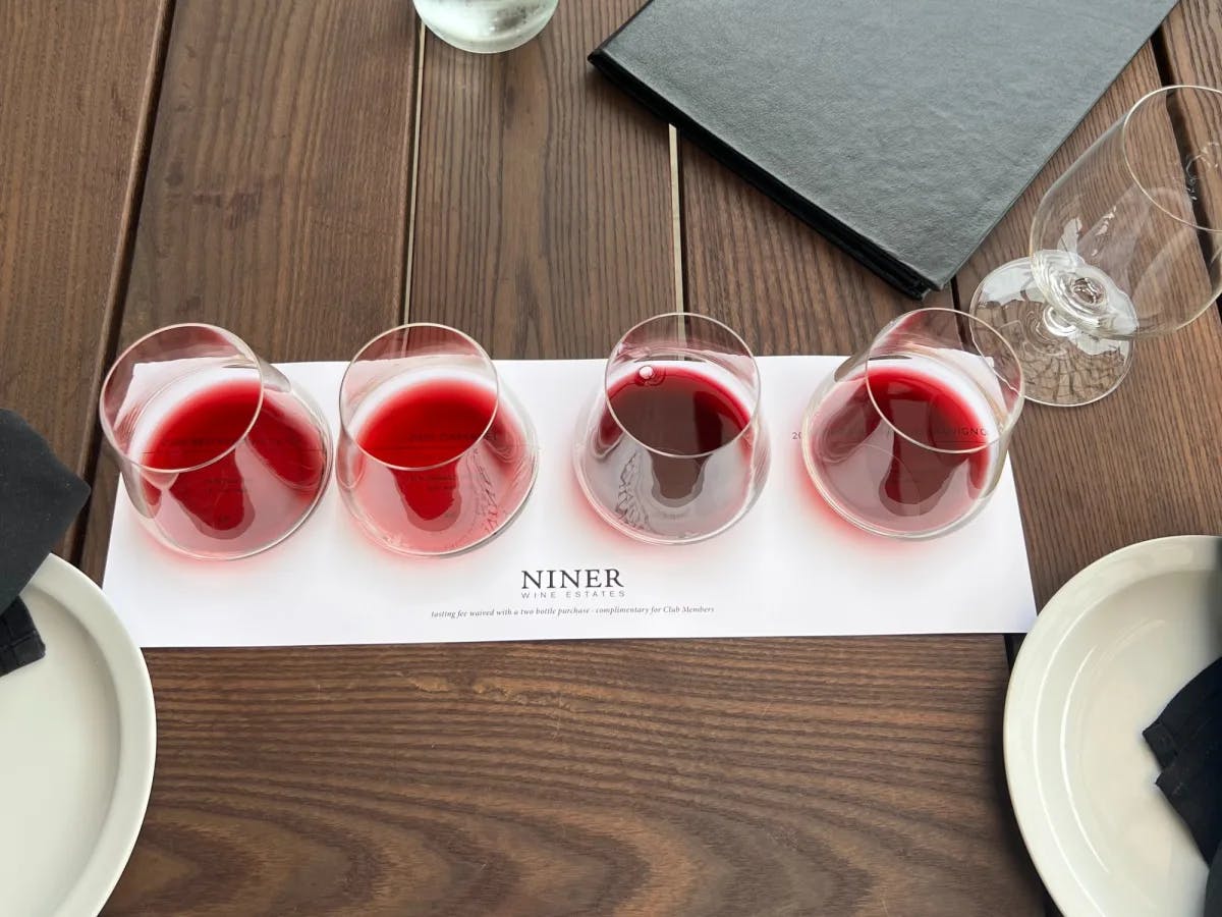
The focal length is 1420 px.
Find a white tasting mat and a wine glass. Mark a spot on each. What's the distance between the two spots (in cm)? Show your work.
White tasting mat: pixel (566, 533), depth ~ 65.3 cm
Wine glass: pixel (212, 441), depth ~ 63.1 cm
Offset in the image plane ~ 16.2 cm
Depth offset = 65.3 - 63.1 = 2.2 cm
Distance = sqrt(offset in the image plane**2 + depth offset**2) = sqrt(16.2**2 + 2.2**2) = 16.3 cm
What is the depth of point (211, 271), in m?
0.703
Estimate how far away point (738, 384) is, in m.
0.631
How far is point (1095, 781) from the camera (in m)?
0.598
